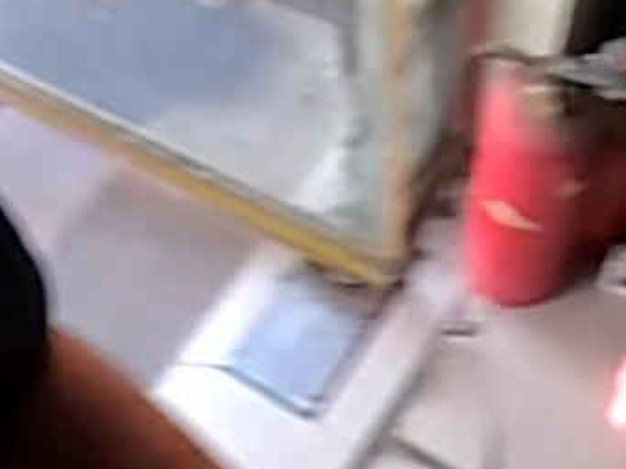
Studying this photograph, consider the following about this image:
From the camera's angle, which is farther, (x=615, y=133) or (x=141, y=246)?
(x=141, y=246)

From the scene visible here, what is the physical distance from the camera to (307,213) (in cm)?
155.4

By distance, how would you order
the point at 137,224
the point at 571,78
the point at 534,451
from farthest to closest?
1. the point at 137,224
2. the point at 534,451
3. the point at 571,78

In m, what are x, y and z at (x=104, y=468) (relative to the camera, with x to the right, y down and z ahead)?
(-0.076, 0.085, 0.442)

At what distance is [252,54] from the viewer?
69.23 inches

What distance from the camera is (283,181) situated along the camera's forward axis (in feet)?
5.303

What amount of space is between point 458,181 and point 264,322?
1.016ft

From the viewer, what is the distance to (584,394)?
1.461 meters

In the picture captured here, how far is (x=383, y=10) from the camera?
4.475 feet

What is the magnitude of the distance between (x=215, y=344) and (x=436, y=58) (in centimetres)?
45.3

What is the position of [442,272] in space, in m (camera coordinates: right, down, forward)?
(0.165, 0.049, 1.541)

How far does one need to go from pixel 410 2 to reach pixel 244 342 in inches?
18.79

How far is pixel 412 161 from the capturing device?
1.556 metres

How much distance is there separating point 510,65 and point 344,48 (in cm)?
50.1

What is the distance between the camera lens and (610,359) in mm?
1472

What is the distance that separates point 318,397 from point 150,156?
38.3cm

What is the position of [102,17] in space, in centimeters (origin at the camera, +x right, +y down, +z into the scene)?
(-32.2, -33.2, 187.5)

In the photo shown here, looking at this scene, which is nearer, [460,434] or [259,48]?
[460,434]

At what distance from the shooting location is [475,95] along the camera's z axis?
1292 millimetres

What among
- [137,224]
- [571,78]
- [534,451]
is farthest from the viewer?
[137,224]

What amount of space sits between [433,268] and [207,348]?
303 millimetres

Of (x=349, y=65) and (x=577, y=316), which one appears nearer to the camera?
(x=577, y=316)

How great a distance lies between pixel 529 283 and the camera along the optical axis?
4.980 ft
